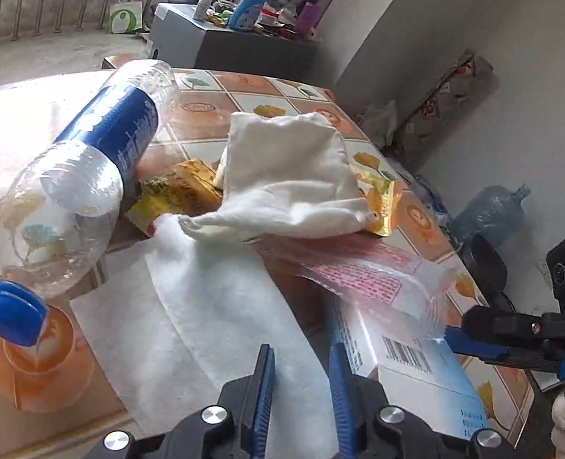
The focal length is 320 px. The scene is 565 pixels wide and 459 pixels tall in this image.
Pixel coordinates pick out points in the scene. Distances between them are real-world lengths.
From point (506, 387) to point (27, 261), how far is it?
415mm

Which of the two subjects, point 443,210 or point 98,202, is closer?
point 98,202

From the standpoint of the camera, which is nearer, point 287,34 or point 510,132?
point 287,34

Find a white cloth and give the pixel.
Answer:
(292, 179)

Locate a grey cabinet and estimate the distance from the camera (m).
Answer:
(214, 34), 0.833 m

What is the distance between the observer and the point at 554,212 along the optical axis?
1152 millimetres

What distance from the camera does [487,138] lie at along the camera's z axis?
4.444ft

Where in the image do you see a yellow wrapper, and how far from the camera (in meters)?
(178, 189), 0.214 meters

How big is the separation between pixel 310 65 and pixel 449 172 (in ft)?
3.015

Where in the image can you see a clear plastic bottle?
[90, 174]

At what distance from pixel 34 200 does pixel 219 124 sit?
235 mm

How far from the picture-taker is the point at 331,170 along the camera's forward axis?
193mm

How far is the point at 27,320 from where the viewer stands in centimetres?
9.8

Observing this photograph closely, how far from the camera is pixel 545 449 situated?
32.96 inches

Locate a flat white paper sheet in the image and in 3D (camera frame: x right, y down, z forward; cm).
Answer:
(204, 304), at (-4.3, 4.0, 16.7)

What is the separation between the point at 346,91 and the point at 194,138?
48.92 inches

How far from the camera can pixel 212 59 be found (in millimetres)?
915

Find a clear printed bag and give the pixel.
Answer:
(365, 278)

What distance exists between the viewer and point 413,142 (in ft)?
5.076

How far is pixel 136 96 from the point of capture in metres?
0.193

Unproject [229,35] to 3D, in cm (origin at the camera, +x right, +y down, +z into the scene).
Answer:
(-17.1, -62.1, 87.0)

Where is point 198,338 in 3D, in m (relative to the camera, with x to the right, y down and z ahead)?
(-0.045, 0.056, 0.157)

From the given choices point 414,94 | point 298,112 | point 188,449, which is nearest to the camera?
point 188,449
